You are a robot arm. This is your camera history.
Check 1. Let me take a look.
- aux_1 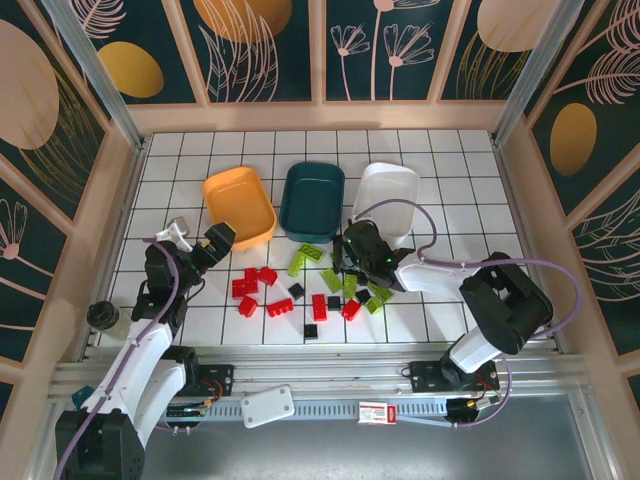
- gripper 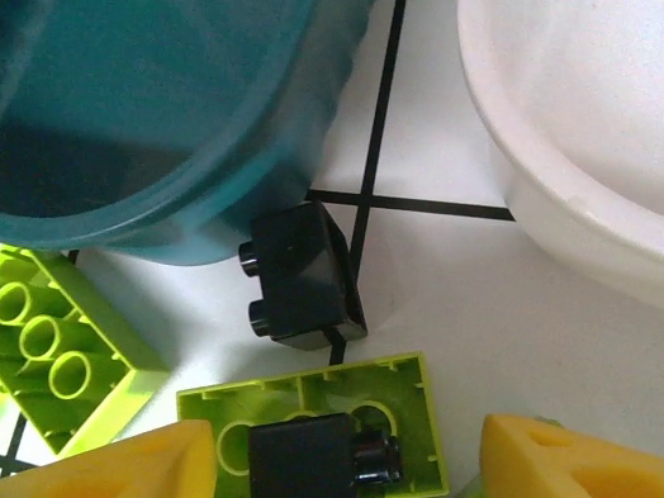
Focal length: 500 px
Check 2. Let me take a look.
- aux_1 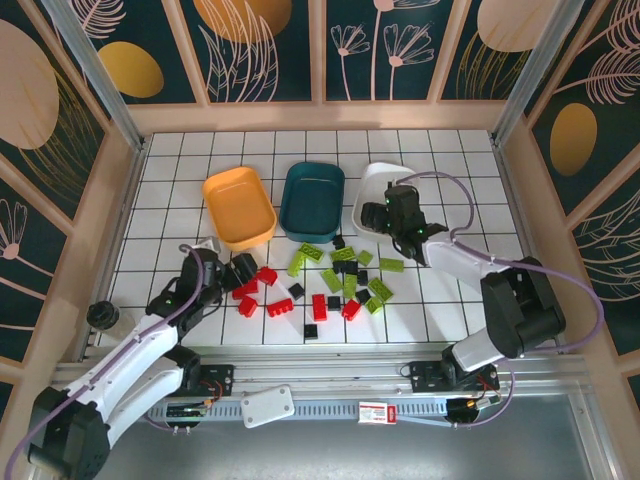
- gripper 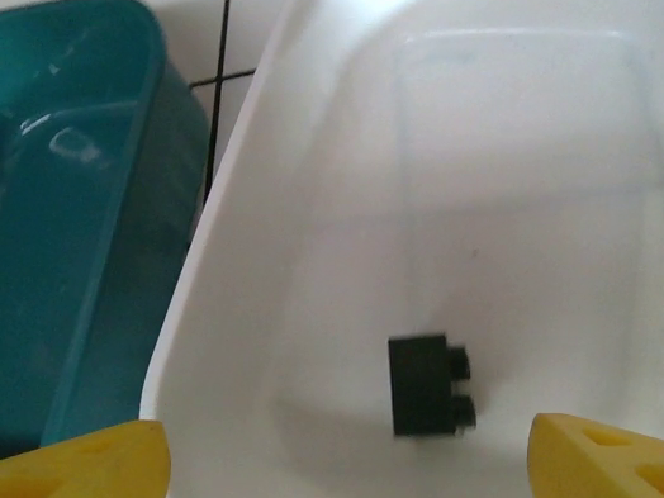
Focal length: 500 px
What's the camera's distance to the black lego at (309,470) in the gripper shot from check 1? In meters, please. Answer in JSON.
{"value_m": 0.087}

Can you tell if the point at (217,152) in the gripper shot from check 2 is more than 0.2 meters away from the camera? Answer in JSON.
{"value": true}

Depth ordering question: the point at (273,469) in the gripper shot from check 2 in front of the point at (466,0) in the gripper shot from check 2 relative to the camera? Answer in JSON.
{"value": true}

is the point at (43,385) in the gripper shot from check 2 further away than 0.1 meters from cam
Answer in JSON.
{"value": true}

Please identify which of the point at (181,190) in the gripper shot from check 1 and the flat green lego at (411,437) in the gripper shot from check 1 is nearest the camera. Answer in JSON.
{"value": "point at (181,190) in the gripper shot from check 1"}

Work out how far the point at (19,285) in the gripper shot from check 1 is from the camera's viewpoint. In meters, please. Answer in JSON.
{"value_m": 0.149}

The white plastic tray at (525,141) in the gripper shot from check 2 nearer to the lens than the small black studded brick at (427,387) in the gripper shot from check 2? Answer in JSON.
{"value": false}

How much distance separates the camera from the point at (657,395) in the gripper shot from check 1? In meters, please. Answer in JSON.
{"value_m": 0.123}

